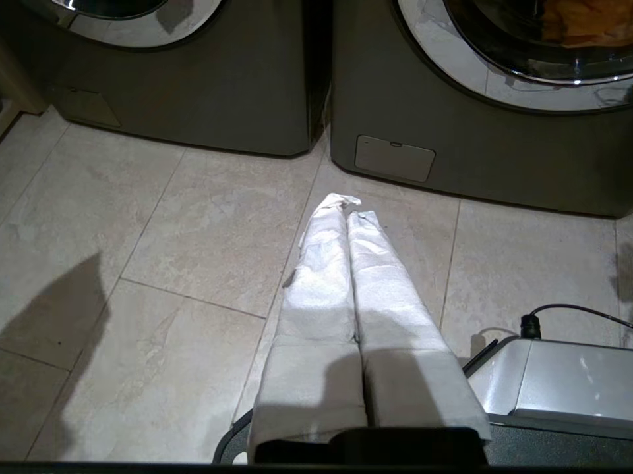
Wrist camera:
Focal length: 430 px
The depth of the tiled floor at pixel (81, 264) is 110.4 cm.
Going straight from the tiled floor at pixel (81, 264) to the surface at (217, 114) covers 52.5 cm.
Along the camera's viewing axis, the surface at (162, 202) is 117.3 cm out.
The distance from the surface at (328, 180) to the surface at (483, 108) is 44.4 cm.
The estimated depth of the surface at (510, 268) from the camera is 101.2 cm.
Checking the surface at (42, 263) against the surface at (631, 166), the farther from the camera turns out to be the surface at (42, 263).
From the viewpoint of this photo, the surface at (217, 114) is 107.5 cm away.
